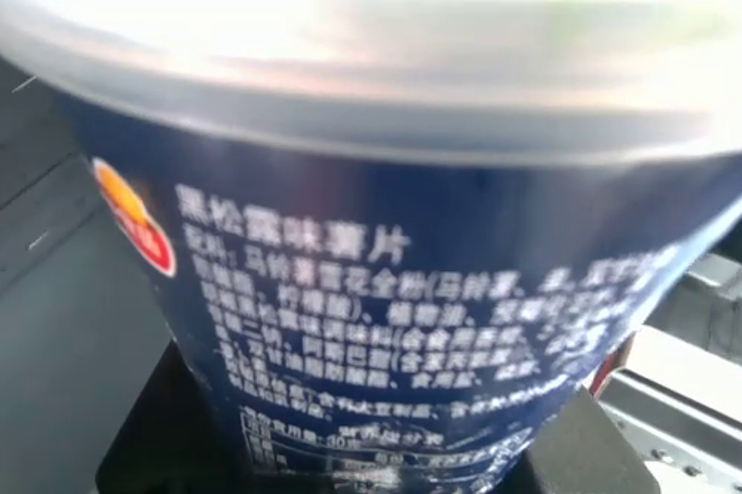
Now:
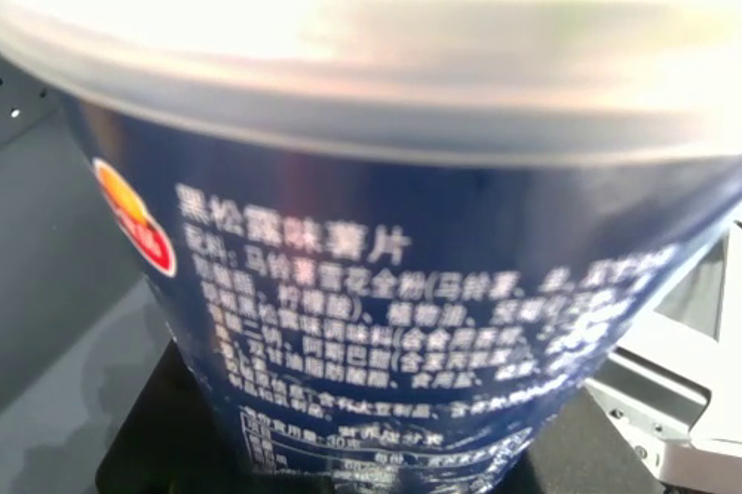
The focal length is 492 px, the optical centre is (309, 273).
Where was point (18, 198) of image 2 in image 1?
[74, 296]
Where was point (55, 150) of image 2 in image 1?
[106, 244]
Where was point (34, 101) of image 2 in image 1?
[86, 196]
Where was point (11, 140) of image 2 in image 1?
[66, 236]
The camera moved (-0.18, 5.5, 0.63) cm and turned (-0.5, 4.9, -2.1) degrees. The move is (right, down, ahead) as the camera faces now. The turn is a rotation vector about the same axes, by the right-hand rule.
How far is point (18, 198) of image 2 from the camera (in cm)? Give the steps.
Match in image 1: (74, 296)
Lens distortion: small
Corrected for the turn = (74, 296) rotated by (0.5, -4.9, 2.1) degrees = (19, 283)
Shift in y = 283 - 198 = 85 px
Pixels from centre = 283 - 273 = 10 px
Depth = (focal length * move down - pixels from centre * move ahead) / shift = (492 * 5.5 - 10 * 0.63) / 85 = (2706 - 6.3) / 85 = 2699.7 / 85 = 31.8 cm
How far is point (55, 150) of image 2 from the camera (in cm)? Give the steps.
Match in image 1: (106, 244)
Lens distortion: small
Corrected for the turn = (106, 244) rotated by (0.5, -4.9, 2.1) degrees = (56, 230)
Shift in y = 230 - 150 = 80 px
Pixels from centre = 230 - 273 = -43 px
Depth = (focal length * move down - pixels from centre * move ahead) / shift = (492 * 5.5 - (-43) * 0.63) / 80 = (2706 - (-27.09)) / 80 = 2733.09 / 80 = 34.2 cm
